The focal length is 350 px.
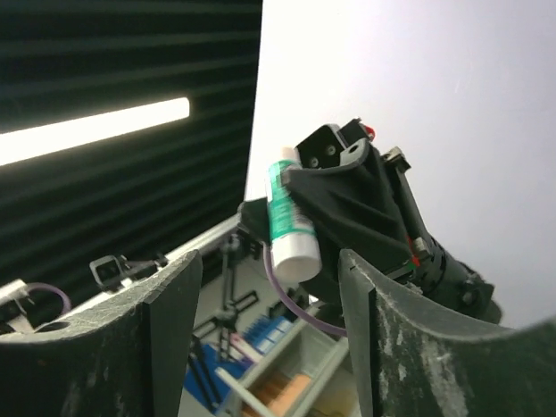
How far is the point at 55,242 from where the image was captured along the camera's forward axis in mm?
2843

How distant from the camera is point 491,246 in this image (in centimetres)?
59.2

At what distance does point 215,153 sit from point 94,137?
1.36 meters

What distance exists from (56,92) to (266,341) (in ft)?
7.12

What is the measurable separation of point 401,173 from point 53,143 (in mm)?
2599

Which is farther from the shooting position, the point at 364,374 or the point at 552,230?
the point at 552,230

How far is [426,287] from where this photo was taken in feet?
0.80

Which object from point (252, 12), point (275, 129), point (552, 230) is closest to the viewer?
point (552, 230)

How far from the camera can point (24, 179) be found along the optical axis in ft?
7.89

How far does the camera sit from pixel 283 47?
2.319 ft

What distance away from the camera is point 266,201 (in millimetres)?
176

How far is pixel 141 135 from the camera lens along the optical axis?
2.91 meters

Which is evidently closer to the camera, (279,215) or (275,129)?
(279,215)

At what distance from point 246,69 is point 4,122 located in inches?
80.67

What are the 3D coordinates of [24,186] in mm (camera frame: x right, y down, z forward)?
(-1761, -155, 2428)

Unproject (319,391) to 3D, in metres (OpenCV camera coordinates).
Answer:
(0.261, 1.138, 2.149)

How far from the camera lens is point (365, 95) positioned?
2.067 ft

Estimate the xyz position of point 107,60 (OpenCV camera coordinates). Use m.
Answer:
(-1.166, -1.013, 2.393)

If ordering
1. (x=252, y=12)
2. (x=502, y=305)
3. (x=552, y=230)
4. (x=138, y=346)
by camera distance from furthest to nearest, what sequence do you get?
(x=252, y=12) → (x=502, y=305) → (x=552, y=230) → (x=138, y=346)

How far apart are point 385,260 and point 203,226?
402.4 centimetres

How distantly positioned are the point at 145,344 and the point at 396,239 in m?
0.14

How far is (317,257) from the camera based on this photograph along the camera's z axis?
14.4 centimetres

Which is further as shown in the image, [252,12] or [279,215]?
[252,12]
